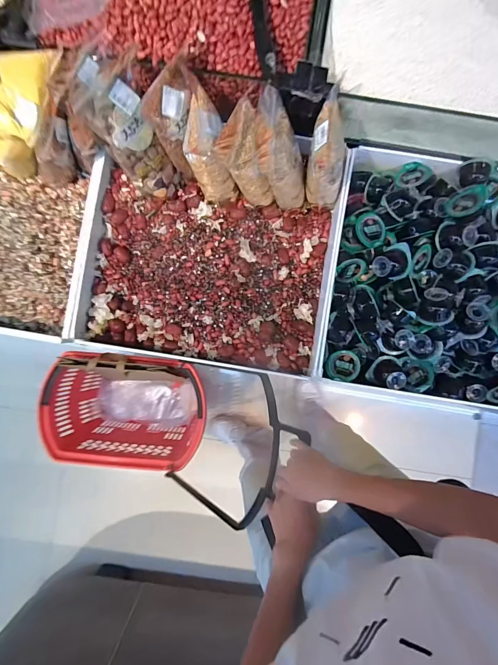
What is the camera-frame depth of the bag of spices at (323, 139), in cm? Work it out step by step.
Edges: (336, 85), (317, 207)
True span across the line of sight: about 18.8 cm
Span in the image = sqrt((336 - 317)^2 + (207 - 85)^2) = 123 px
Focal length: about 340 px
Depth = focal length * true span / span in the image = 340 * 18.8 / 123 = 52.0 cm
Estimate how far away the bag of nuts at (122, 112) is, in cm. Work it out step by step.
Edges: (93, 40), (145, 194)
True span across the line of sight: about 24.3 cm
Span in the image = sqrt((145 - 93)^2 + (194 - 40)^2) = 163 px
Depth = focal length * true span / span in the image = 340 * 24.3 / 163 = 50.7 cm
